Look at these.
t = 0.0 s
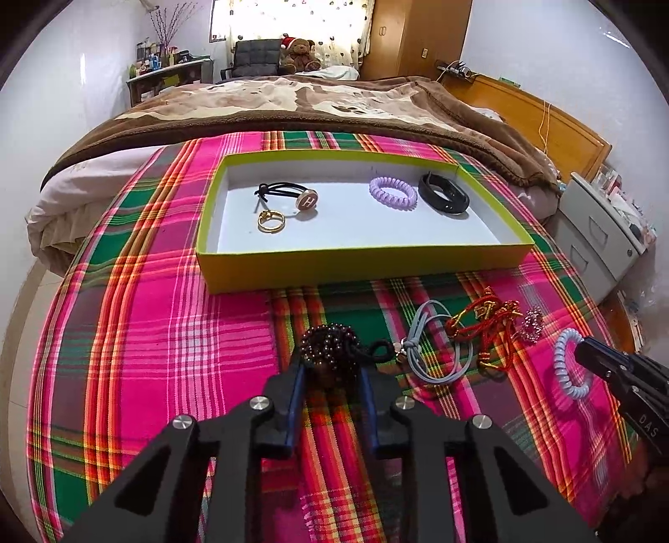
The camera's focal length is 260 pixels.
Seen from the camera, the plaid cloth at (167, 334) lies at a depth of 129 mm.
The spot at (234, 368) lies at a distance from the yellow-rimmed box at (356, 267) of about 92 mm.
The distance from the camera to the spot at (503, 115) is 1042 mm.
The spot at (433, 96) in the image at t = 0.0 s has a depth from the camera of 1140 mm.
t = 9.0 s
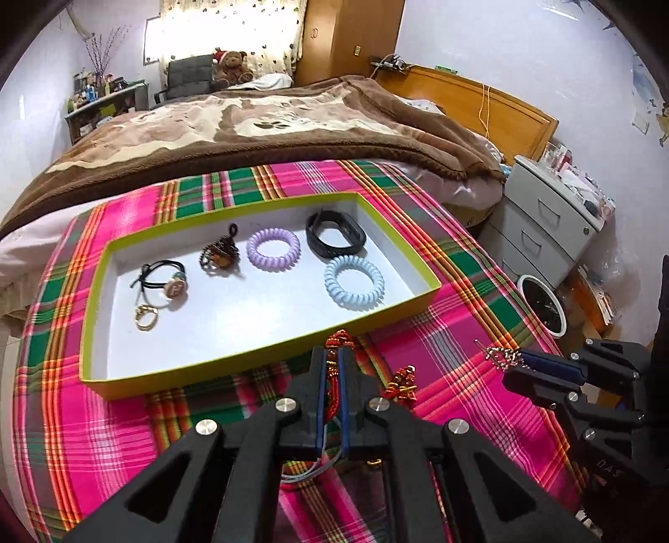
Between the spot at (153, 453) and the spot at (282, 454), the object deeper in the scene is the spot at (153, 453).
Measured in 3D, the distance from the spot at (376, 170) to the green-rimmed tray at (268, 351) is 360 mm.
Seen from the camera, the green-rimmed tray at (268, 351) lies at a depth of 148 mm.
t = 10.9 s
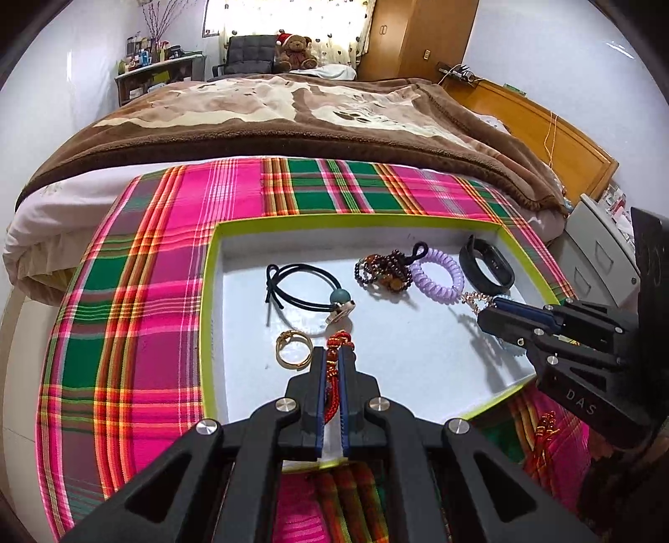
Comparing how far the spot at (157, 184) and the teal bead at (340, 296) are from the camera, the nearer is the teal bead at (340, 296).
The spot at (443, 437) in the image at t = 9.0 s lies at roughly 62 mm from the camera.
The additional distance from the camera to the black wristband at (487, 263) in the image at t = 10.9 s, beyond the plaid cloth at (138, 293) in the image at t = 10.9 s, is 78 mm.
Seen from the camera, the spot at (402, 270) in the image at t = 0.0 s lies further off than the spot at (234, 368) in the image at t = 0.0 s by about 46 mm.
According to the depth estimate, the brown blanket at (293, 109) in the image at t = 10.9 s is 656 mm from the camera.
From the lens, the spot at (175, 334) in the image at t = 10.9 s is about 138 mm away.
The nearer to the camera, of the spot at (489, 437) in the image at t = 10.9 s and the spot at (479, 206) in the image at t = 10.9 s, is the spot at (489, 437) in the image at t = 10.9 s.
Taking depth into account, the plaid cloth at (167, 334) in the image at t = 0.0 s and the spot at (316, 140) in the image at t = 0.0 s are 327 mm apart.
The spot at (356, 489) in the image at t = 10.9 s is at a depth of 102 mm.
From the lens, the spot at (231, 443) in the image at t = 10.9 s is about 64 mm away.
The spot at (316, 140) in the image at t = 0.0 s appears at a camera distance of 333 mm.
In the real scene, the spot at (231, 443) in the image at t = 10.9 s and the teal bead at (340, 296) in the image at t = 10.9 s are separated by 110 mm, point to point.
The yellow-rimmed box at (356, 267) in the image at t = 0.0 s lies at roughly 157 mm from the camera.
